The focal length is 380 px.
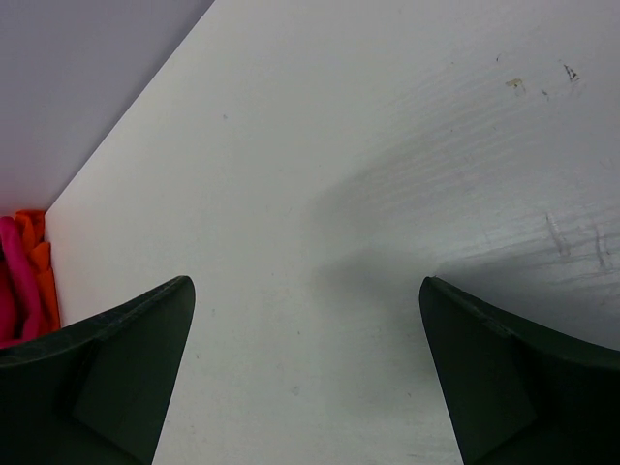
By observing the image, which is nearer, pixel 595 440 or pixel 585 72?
pixel 595 440

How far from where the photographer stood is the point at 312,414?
0.604ft

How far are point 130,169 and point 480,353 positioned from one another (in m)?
0.34

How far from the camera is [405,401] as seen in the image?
0.15 m

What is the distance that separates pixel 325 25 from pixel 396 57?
49mm

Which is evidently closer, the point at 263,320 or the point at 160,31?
the point at 263,320

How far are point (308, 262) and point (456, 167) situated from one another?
0.08m

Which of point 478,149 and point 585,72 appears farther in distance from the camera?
point 478,149

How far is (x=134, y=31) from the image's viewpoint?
0.31 meters

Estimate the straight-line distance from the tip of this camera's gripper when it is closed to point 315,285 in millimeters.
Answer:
38

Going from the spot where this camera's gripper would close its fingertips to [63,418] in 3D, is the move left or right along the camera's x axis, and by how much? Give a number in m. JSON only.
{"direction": "left", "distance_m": 0.044}

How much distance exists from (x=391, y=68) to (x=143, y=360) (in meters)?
0.14

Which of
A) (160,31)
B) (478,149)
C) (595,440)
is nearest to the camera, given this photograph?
(595,440)

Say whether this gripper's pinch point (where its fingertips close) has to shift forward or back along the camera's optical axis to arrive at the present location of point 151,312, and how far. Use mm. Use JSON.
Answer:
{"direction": "back", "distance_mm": 38}

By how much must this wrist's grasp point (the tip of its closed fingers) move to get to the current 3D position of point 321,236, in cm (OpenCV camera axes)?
(0.9, -1.6, 3.5)

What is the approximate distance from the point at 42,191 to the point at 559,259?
61.5cm

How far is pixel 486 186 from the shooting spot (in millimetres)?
132

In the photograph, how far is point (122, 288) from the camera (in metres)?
0.35

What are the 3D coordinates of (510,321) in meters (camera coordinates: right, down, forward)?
(0.050, 0.022, 0.094)

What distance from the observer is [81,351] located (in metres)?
0.08

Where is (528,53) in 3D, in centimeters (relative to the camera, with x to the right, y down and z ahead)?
(7.3, -5.9, 12.5)

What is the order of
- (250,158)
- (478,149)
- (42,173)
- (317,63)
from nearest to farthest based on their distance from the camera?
(478,149) → (317,63) → (250,158) → (42,173)

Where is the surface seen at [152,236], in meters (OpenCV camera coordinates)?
(-0.127, 0.005, 0.310)

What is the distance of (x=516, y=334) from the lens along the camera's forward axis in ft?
0.28

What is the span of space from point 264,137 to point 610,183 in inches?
6.31

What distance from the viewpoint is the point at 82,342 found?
0.08 m

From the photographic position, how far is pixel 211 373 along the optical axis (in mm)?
244
